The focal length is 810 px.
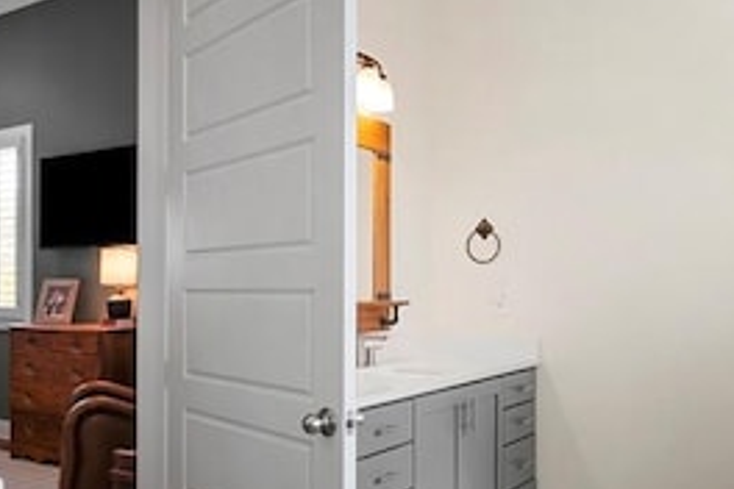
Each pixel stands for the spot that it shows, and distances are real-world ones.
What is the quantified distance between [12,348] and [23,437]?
1.95 feet

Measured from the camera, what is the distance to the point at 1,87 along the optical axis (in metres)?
5.82

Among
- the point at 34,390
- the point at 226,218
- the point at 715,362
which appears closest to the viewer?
the point at 226,218

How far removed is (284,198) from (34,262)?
429 cm

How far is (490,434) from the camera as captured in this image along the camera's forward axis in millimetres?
3372

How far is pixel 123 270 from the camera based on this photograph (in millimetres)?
5029

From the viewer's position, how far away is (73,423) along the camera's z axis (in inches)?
140

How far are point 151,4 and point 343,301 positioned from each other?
1329 millimetres

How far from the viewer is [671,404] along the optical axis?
142 inches

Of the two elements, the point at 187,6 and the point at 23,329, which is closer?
the point at 187,6

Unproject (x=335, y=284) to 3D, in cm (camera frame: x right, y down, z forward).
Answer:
(-8, 9, 178)

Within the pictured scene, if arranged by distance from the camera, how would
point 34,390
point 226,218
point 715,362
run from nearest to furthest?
1. point 226,218
2. point 715,362
3. point 34,390

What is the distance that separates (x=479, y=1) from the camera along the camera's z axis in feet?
13.4

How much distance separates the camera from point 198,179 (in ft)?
7.45

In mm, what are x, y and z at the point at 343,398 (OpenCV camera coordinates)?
(-61, 335, 1760)

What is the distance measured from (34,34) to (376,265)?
11.7ft

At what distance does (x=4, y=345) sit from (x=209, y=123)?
4.32 metres

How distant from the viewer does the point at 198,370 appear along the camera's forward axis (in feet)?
7.41

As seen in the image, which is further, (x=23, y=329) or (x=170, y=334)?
(x=23, y=329)

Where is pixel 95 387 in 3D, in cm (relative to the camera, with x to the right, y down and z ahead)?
(-130, 68, 370)

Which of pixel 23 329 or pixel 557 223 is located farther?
pixel 23 329

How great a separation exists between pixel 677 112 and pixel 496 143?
29.6 inches

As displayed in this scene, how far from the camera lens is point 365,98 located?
10.8 ft
